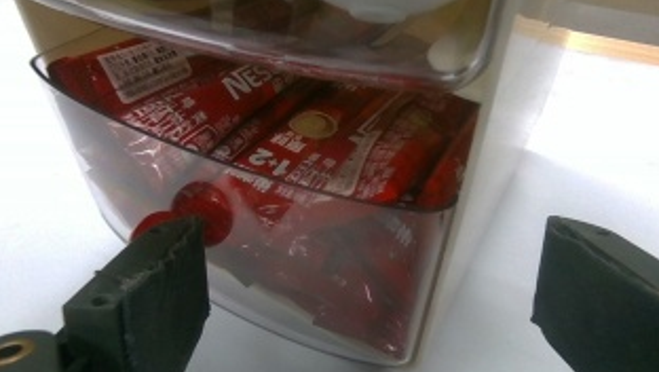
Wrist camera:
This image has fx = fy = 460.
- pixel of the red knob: (x=199, y=210)
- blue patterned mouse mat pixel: not in view
